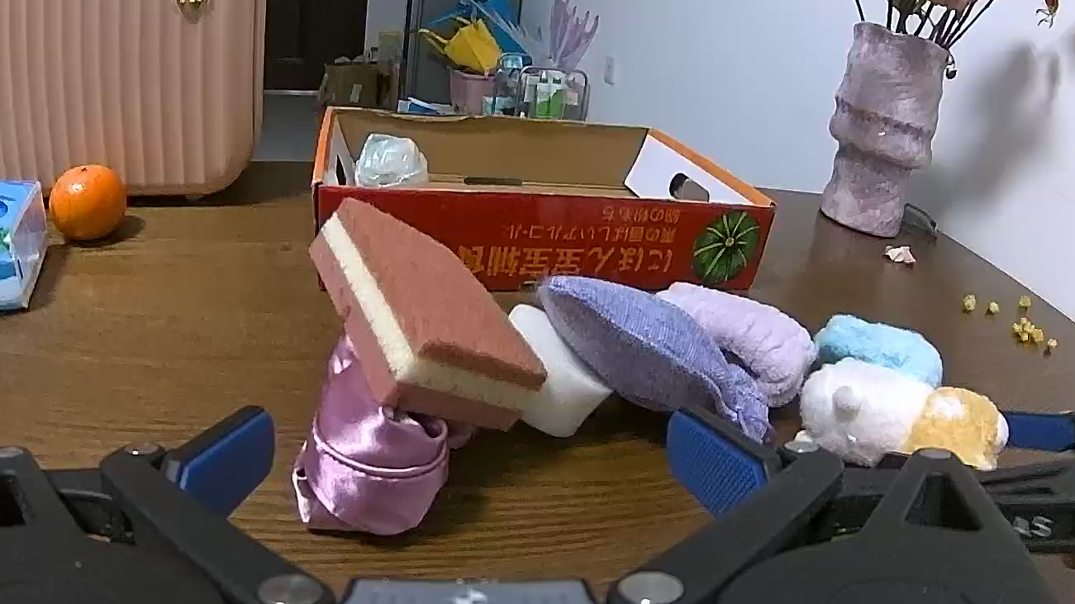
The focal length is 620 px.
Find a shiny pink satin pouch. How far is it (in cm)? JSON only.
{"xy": [373, 463], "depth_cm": 19.9}
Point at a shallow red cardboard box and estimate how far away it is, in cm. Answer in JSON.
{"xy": [543, 236], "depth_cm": 39.0}
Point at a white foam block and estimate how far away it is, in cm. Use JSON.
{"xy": [555, 377], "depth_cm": 25.2}
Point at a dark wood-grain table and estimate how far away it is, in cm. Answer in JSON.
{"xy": [146, 335], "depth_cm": 31.3}
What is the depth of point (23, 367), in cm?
26.7
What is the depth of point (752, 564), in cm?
6.4
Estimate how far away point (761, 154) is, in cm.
115.5
